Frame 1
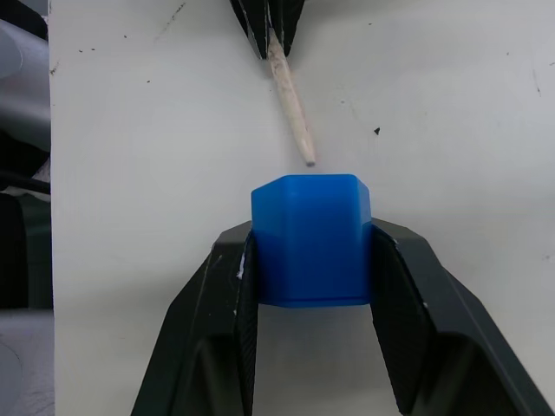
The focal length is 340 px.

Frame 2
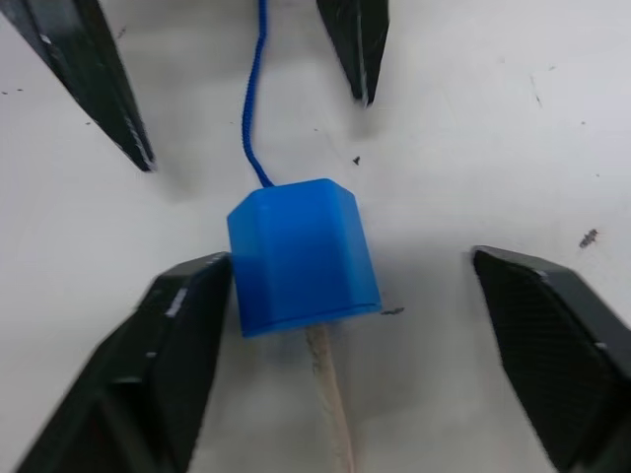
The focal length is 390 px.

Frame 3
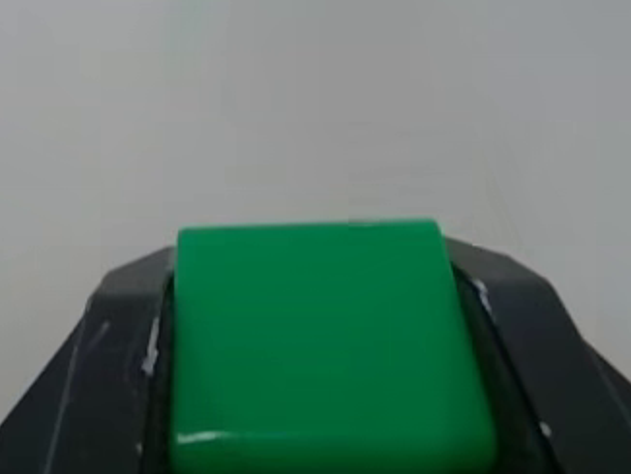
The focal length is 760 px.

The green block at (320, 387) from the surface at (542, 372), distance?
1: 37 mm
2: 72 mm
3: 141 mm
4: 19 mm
4

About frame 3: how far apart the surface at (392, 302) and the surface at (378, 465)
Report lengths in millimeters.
16 mm.

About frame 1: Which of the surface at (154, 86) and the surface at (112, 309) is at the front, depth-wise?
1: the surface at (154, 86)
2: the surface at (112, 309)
2

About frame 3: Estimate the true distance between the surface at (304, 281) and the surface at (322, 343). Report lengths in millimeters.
7 mm.

